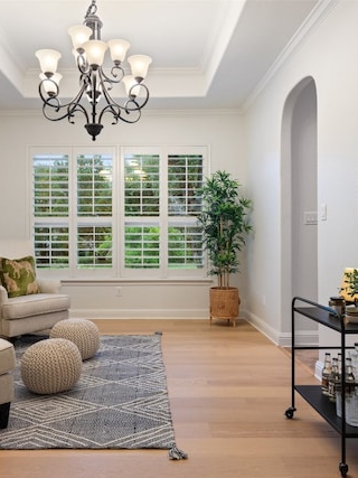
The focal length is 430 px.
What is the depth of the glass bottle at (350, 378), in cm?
210.2
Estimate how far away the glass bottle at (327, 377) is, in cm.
242.8
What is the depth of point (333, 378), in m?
2.348
